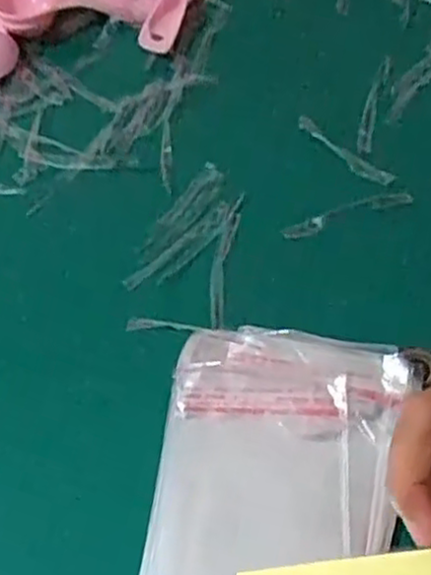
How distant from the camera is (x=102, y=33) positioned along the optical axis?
1.466ft

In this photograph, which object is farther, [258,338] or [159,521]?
[258,338]

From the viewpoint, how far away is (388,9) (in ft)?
1.53

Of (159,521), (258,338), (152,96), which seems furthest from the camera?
(152,96)

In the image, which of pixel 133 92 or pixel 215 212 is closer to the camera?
pixel 215 212

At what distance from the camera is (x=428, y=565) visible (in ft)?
0.79

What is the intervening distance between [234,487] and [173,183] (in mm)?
169

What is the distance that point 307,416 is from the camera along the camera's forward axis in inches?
11.83

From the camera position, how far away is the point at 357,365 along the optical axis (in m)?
0.31

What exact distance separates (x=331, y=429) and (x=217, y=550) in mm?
69

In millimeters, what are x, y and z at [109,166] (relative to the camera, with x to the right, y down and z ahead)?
(-56, -62, 393)

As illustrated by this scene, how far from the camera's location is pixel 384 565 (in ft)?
0.80

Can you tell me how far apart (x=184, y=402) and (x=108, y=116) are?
0.595 ft

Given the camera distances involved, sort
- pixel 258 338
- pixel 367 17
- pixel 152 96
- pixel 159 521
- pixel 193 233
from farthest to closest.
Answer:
pixel 367 17 → pixel 152 96 → pixel 193 233 → pixel 258 338 → pixel 159 521

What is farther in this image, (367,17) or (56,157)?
(367,17)

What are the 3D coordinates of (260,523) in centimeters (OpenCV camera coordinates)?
(1.8, 9.3, 27.7)

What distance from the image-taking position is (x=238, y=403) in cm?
30.6

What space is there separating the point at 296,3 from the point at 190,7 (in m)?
0.07

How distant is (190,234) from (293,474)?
0.14m

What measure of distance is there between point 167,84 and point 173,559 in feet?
0.88

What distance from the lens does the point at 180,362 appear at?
31.8 cm

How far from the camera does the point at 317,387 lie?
304 mm

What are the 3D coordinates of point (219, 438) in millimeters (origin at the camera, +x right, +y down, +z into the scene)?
(2, 64, 300)
